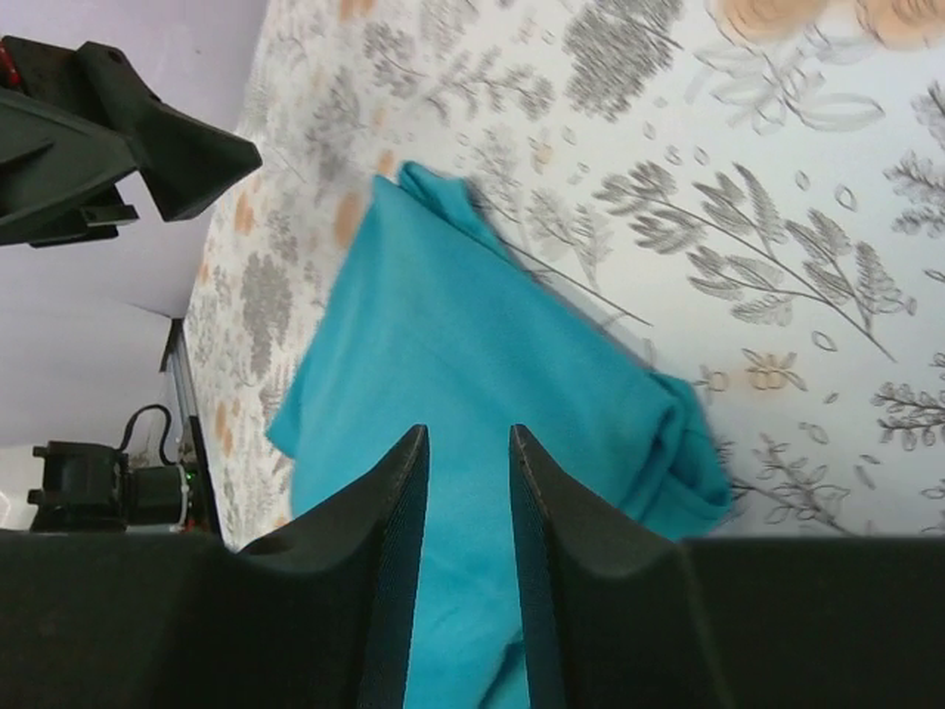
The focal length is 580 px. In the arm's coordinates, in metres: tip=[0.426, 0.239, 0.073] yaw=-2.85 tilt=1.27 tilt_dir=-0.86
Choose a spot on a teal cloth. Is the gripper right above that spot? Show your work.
Teal cloth: pixel (437, 336)
Going straight down, the gripper lands at: (592, 442)
Gap right in the image ≈ -0.078 m
Gap up in the image ≈ 0.047 m
Image right, in the arm's axes = (cos(yaw), sin(yaw)) = (cos(-2.85), sin(-2.85)) = (-0.958, -0.287)
Image up, in the arm's axes = (-sin(yaw), cos(yaw)) = (0.287, -0.958)
Move = gap right × image right + gap up × image up = -0.078 × (-0.958, -0.287) + 0.047 × (0.287, -0.958) = (0.088, -0.023) m
New position = tip + move = (0.426, 0.239) + (0.088, -0.023) = (0.514, 0.216) m
Distance to move = √(0.088² + (-0.023)²) = 0.091 m
Lined up (within 0.02 m)? 0.091 ≥ 0.02, so no
